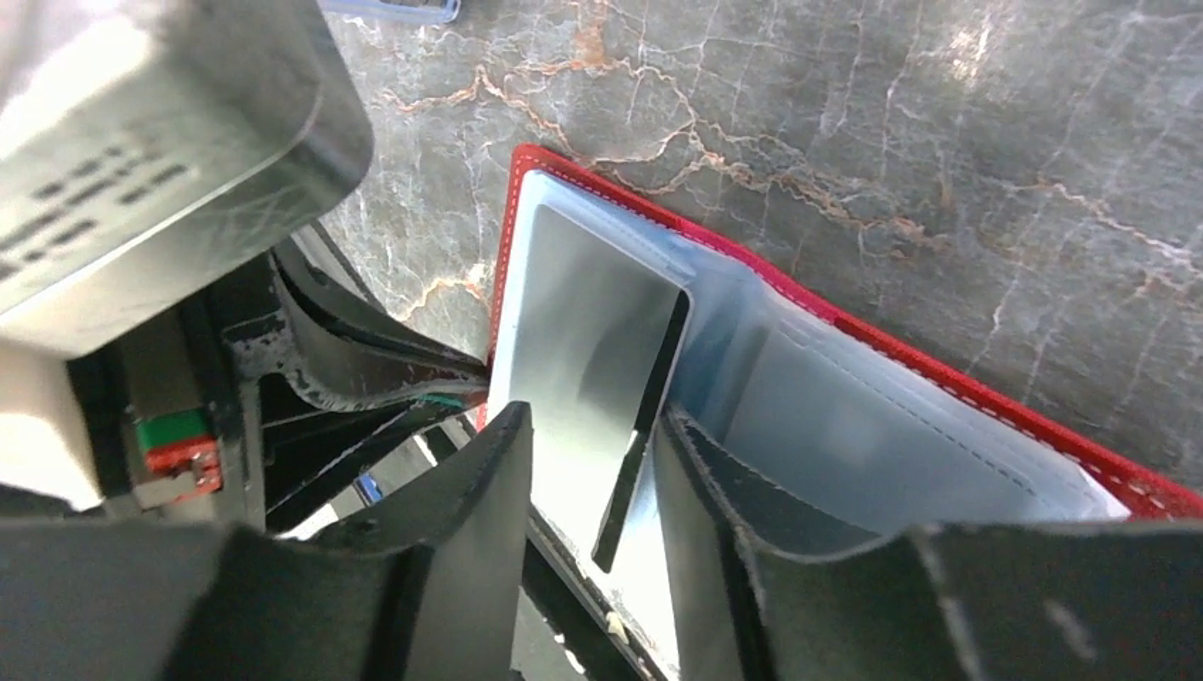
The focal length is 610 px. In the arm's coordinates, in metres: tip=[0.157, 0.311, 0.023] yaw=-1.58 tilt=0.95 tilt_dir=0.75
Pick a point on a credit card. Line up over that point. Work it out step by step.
Credit card: pixel (582, 311)
Spot straight below the gripper: (607, 408)
Offset right in the image: about -0.008 m
Offset up in the image: about 0.023 m
Image right, in the arm's axes = (cos(yaw), sin(yaw)) = (cos(-1.58), sin(-1.58)) = (-0.009, -1.000)
Image up, in the arm's axes = (-sin(yaw), cos(yaw)) = (1.000, -0.009)
Move = offset right * image right + offset up * image up = -0.008 * (-0.009, -1.000) + 0.023 * (1.000, -0.009) = (0.023, 0.008) m
Target = tip + move = (0.157, 0.311) + (0.023, 0.008) = (0.180, 0.319) m
Length of the move = sqrt(0.023^2 + 0.008^2) = 0.024 m
Lined up already (within 0.02 m)? 0.024 >= 0.02, so no
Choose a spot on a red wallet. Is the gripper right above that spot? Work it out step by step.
Red wallet: pixel (850, 413)
Spot straight below the gripper: (607, 408)
Offset right in the image: about 0.059 m
Offset up in the image: about 0.014 m
Image right, in the arm's axes = (cos(yaw), sin(yaw)) = (cos(-1.58), sin(-1.58)) = (-0.009, -1.000)
Image up, in the arm's axes = (-sin(yaw), cos(yaw)) = (1.000, -0.009)
Move = offset right * image right + offset up * image up = 0.059 * (-0.009, -1.000) + 0.014 * (1.000, -0.009) = (0.013, -0.059) m
Target = tip + move = (0.157, 0.311) + (0.013, -0.059) = (0.170, 0.252) m
Length of the move = sqrt(0.013^2 + (-0.059)^2) = 0.060 m
Lined up (within 0.02 m)? 0.060 >= 0.02, so no
